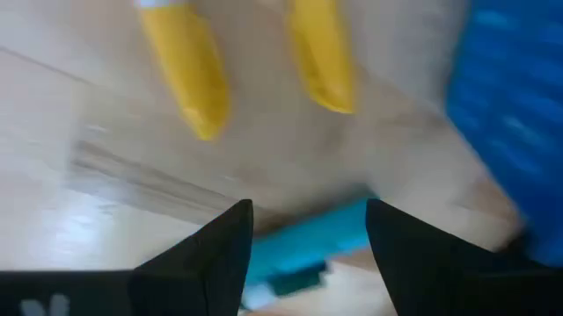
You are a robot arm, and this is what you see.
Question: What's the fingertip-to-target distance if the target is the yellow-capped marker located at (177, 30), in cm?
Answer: 7.4 cm

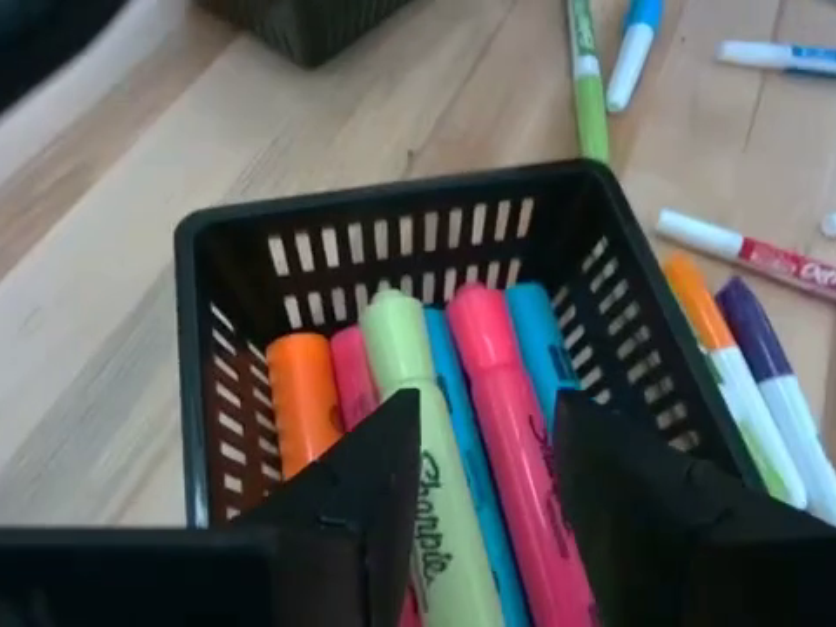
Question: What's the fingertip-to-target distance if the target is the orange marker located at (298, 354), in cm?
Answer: 6.8 cm

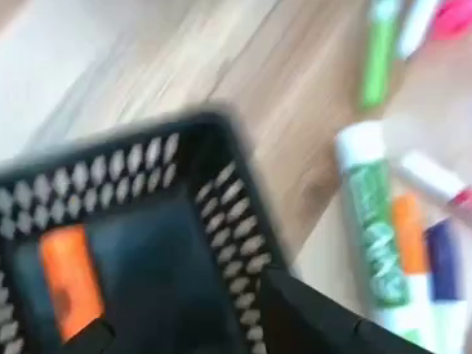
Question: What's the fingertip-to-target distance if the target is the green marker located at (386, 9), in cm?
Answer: 18.1 cm

